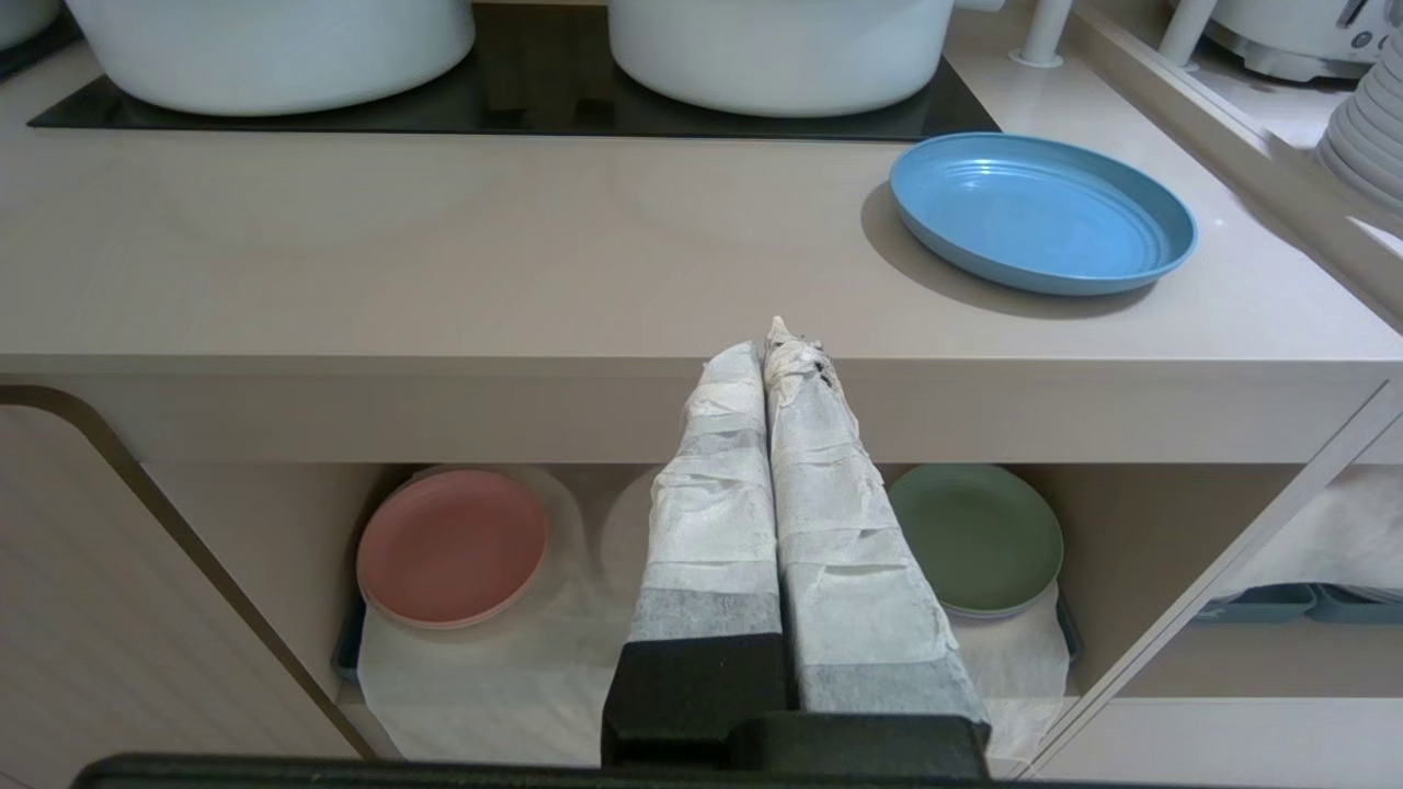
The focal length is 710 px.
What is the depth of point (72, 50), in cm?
63.6
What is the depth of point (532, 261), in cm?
43.3
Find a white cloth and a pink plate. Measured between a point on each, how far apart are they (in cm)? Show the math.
White cloth: pixel (493, 679), depth ≈ 69.3 cm
Pink plate: pixel (452, 547), depth ≈ 75.4 cm
Gap in the image plane ≈ 13.4 cm
Depth gap = 75.4 − 69.3 = 6.1 cm
Straight-line distance = √(gap in the image plane² + depth gap²) = √(13.4² + 6.1²) = 14.7 cm
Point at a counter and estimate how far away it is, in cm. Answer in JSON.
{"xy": [438, 275], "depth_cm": 42.1}
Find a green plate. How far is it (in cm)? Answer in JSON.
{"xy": [976, 535], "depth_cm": 76.8}
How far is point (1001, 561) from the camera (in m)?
0.746
